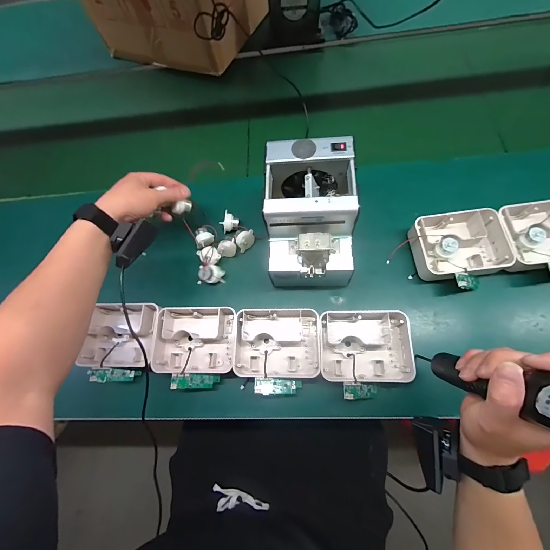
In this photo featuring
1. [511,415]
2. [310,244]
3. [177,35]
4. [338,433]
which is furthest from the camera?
[177,35]

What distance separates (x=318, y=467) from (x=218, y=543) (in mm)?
175

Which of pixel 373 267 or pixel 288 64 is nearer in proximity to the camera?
pixel 373 267

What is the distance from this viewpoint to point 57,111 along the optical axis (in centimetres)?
90.4

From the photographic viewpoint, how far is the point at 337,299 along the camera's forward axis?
0.47 m

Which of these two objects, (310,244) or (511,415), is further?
(310,244)

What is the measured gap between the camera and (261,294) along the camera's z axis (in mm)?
511

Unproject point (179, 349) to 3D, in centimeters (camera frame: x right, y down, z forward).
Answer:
(-15.7, 12.2, 45.9)

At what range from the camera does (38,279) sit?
1.055 feet

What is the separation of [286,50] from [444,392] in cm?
83.8

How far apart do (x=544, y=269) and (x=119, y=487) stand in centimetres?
151.4

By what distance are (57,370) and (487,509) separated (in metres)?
0.48

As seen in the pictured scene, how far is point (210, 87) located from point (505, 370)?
88.5cm

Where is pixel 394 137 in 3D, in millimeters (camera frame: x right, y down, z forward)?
(236, -272, 556)

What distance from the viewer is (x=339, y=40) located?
0.71 m

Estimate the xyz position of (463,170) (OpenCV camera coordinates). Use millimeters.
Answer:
(340, -189, 506)

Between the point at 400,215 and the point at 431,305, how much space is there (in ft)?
0.53

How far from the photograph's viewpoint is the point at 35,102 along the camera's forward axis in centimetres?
87.8

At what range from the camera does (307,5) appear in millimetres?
660

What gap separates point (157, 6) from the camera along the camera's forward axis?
0.59 metres

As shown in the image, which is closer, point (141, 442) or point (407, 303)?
point (407, 303)

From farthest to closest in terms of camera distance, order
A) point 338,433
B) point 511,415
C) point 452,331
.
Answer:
point 338,433 → point 452,331 → point 511,415

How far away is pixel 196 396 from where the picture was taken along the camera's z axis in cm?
45.0
